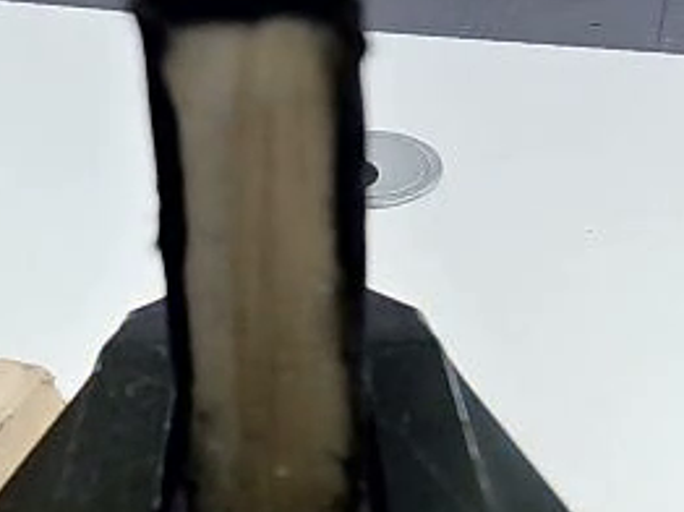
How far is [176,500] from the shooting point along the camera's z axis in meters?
0.060

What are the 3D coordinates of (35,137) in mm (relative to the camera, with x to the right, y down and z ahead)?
(-160, -62, 403)

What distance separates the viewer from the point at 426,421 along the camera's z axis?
0.066 m

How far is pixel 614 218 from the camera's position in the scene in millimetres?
327

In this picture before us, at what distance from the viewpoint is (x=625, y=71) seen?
0.422 m

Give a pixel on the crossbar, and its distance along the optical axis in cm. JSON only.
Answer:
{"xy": [254, 369], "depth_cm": 5.9}

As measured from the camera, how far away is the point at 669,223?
1.057 ft

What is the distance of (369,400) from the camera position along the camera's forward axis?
2.62 inches

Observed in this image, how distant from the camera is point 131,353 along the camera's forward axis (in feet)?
0.229

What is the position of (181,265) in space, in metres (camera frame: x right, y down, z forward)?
(-0.012, 0.001, 0.059)

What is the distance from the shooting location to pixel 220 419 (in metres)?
0.060
